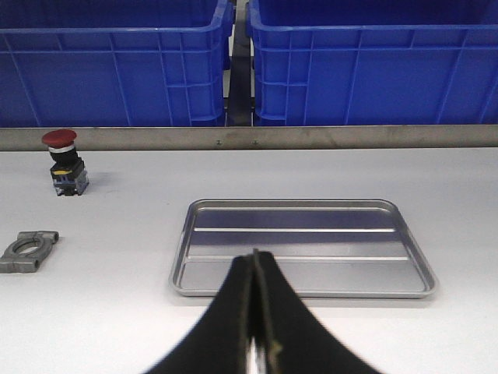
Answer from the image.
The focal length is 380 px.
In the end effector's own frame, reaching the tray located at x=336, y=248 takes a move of 8.6 cm to the right, 13.3 cm down and 24.2 cm forward.
